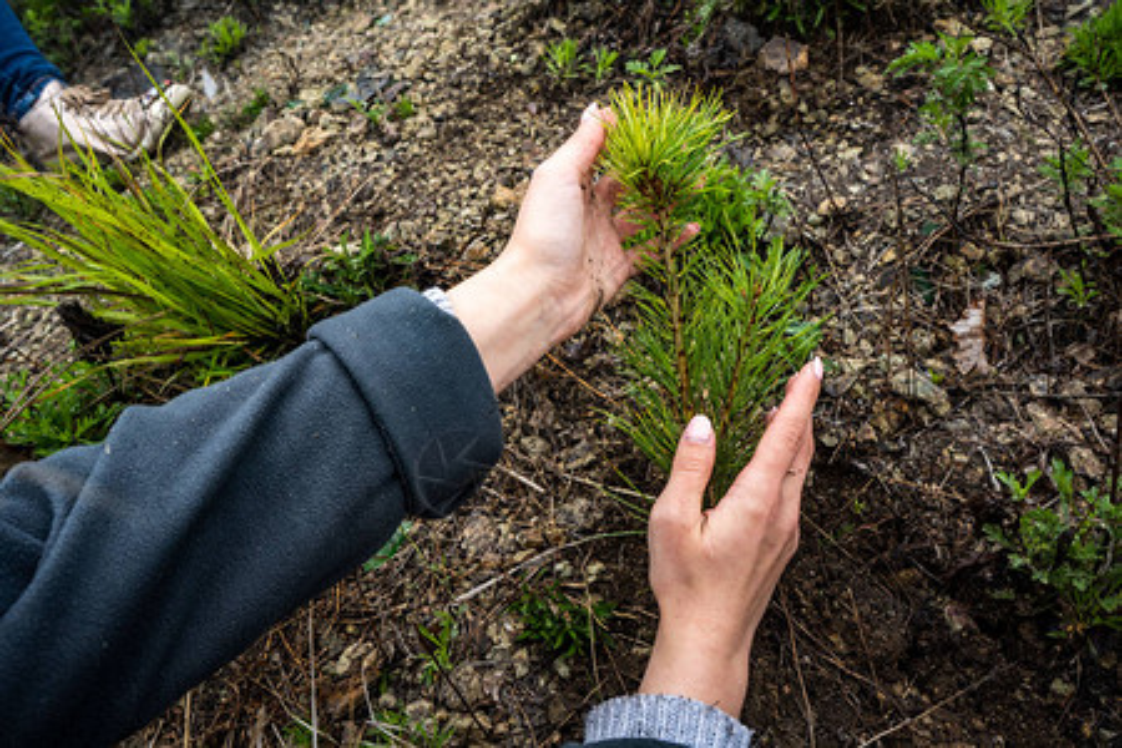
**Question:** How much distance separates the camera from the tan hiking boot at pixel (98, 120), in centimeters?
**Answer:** 78.4

